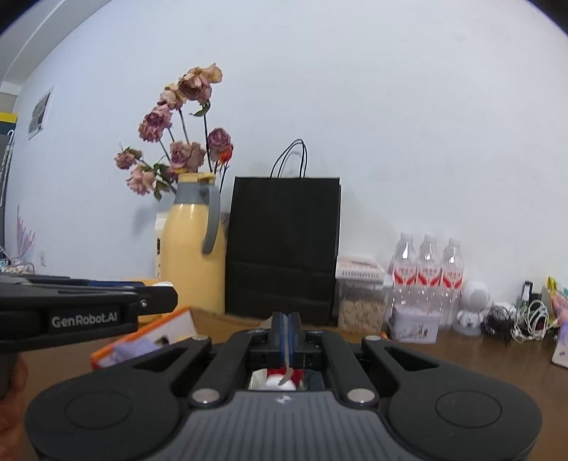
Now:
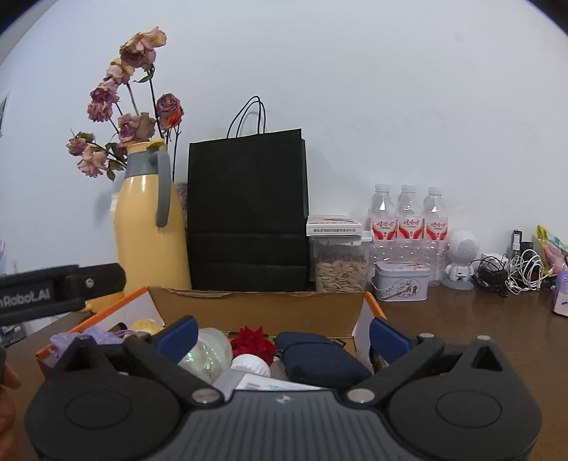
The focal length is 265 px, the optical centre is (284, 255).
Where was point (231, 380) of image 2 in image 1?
hidden
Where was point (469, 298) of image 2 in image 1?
[476, 344]
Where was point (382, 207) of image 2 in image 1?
[404, 255]
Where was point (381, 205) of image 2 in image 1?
[404, 253]
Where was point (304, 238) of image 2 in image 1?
[332, 278]
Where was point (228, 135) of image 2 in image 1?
[272, 174]
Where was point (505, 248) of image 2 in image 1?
[515, 298]
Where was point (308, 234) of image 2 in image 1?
[336, 277]
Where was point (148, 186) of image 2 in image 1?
[196, 214]
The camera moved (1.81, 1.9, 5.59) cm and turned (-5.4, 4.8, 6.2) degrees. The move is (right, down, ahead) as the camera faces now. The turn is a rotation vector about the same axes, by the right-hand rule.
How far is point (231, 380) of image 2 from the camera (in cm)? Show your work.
In image 1: hidden, so can't triangulate
Depth ≈ 17.1 cm
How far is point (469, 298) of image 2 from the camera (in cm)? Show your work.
In image 1: (476, 344)
Lens distortion: too large to triangulate
Depth ≈ 44.9 cm
